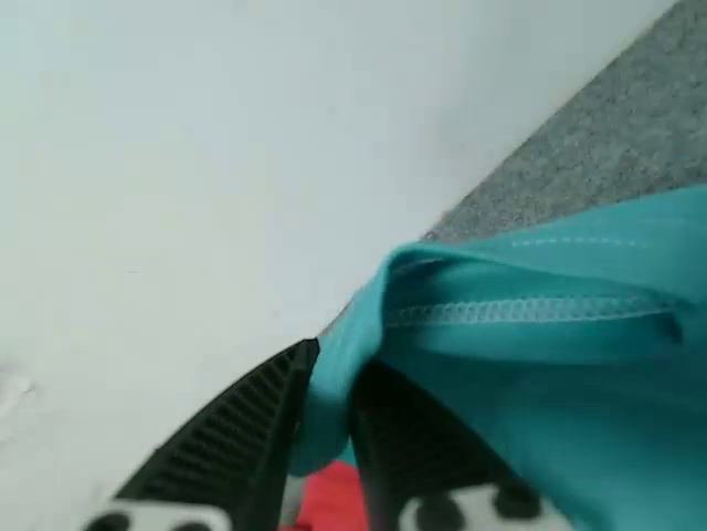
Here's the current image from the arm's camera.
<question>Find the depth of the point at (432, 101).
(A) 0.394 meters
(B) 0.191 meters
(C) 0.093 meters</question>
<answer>A</answer>
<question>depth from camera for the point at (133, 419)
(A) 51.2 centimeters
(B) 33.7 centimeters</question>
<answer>A</answer>
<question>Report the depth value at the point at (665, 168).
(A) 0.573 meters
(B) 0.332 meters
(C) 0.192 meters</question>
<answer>B</answer>
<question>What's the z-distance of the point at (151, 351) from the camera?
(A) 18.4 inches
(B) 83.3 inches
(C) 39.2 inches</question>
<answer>A</answer>
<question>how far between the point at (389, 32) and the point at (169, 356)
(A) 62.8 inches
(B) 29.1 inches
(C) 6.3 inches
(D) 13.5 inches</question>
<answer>D</answer>
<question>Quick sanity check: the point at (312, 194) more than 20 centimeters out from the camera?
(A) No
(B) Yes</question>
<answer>B</answer>
